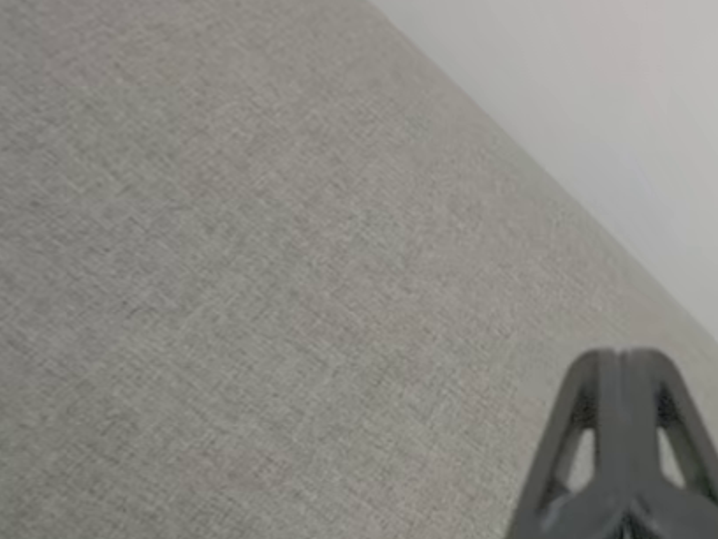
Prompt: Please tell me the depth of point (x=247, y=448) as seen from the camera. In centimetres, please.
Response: 23.1 cm

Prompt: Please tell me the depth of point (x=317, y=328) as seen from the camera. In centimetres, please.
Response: 26.5 cm

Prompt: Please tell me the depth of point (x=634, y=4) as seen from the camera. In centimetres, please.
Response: 53.7 cm

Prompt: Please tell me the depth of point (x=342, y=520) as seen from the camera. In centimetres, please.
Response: 23.2 cm

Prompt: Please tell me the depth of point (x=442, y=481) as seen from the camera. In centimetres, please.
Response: 25.3 cm

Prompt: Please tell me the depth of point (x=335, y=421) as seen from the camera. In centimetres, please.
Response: 24.8 cm

